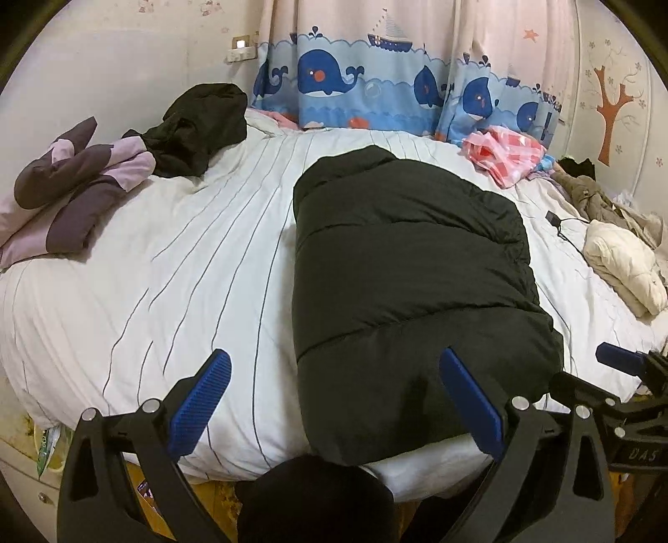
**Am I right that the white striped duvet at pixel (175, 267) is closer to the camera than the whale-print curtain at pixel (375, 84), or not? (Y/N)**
Y.

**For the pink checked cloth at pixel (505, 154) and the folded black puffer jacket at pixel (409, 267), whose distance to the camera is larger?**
The pink checked cloth.

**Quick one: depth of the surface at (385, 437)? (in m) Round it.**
Roughly 0.12 m.

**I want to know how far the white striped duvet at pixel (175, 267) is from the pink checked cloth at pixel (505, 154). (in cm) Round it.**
Roughly 116 cm.

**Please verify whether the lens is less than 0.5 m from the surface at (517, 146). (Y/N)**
N.

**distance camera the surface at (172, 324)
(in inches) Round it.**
Roughly 10 in.

